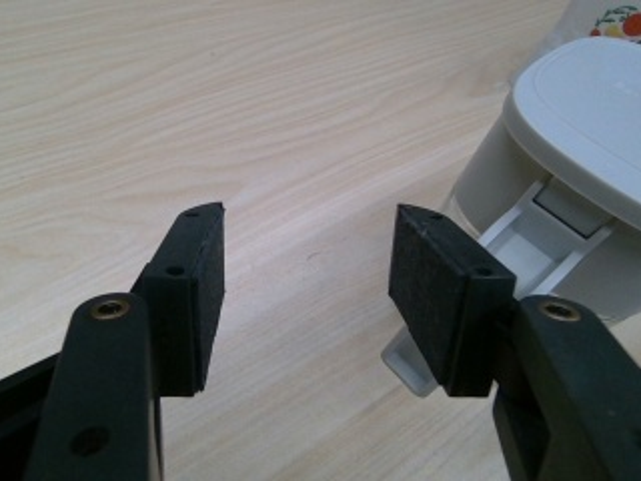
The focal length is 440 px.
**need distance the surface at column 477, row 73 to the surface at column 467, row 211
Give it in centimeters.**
24.7 cm

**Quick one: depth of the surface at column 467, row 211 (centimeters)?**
15.9 cm

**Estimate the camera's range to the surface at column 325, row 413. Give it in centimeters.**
17.4 cm

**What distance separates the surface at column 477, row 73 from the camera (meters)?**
0.360 m

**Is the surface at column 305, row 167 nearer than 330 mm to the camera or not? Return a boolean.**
True

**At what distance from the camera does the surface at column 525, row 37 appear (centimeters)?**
41.8 cm

